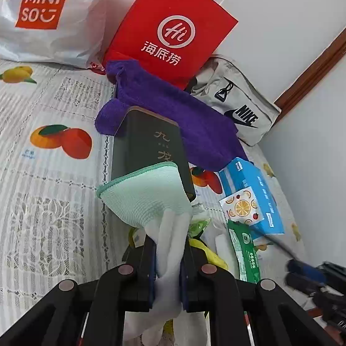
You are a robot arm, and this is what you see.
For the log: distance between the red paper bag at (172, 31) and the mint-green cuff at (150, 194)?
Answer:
39.6 cm
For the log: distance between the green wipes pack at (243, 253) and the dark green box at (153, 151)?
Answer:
16.8 cm
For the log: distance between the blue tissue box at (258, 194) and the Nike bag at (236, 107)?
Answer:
30.5 cm
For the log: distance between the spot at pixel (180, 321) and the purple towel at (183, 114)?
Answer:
42.7 cm
